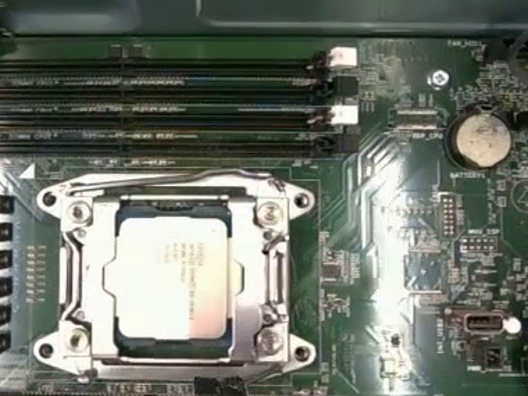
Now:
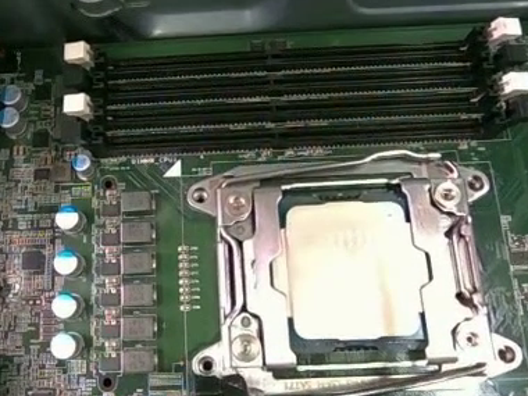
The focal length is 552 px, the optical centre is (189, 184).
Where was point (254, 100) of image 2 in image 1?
[106, 110]
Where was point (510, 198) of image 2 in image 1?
[332, 215]
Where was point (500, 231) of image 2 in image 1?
[317, 246]
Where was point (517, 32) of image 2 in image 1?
[351, 63]
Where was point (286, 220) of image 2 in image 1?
[121, 229]
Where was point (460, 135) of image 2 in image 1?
[296, 153]
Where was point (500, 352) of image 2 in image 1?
[298, 351]
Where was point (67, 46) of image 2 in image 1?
out of view
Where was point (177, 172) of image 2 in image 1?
[30, 175]
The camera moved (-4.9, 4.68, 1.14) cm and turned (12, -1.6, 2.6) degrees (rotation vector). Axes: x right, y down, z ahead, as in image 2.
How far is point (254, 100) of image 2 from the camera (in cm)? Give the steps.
In image 1: (106, 110)
Lens distortion: small
Without the rotation = (106, 110) rotated by (-12, 1.6, -2.6) degrees = (122, 230)
Parallax in x = 122 − 254 = -132 px
Pixels from centre = 122 − 189 = -67 px
Depth = (focal length × move right − pixels from centre × move ahead) ÷ parallax = (552 × (-4.9) − (-67) × 1.14) ÷ (-132) = (-2704.8 − (-76.38)) ÷ (-132) = -2628.42 ÷ (-132) = 19.9 cm
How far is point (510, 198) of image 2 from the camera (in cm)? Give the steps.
In image 1: (332, 215)
Lens distortion: small
Without the rotation = (332, 215) rotated by (-12, 1.6, -2.6) degrees = (358, 328)
Parallax in x = 358 − 510 = -152 px
Pixels from centre = 358 − 189 = 169 px
Depth = (focal length × move right − pixels from centre × move ahead) ÷ parallax = (552 × (-4.9) − 169 × 1.14) ÷ (-152) = (-2704.8 − 192.66) ÷ (-152) = -2897.46 ÷ (-152) = 19.1 cm
